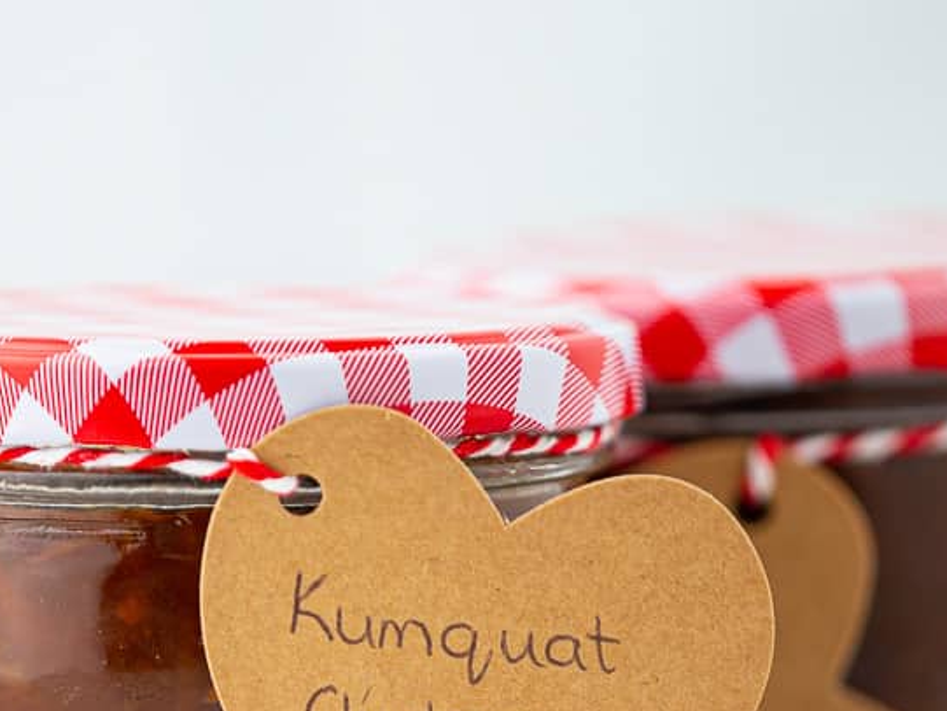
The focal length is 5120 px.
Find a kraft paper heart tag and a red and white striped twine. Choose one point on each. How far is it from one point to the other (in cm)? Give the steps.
Kraft paper heart tag: pixel (469, 673), depth ≈ 51.4 cm
Red and white striped twine: pixel (186, 461), depth ≈ 50.7 cm
Offset in the image plane ≈ 3.5 cm
Depth offset = 51.4 - 50.7 = 0.7 cm
Total distance = √(offset in the image plane² + depth offset²) = √(3.5² + 0.7²) = 3.6 cm
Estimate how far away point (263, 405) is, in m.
0.505
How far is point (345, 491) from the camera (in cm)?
50.9
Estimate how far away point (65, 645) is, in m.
0.514
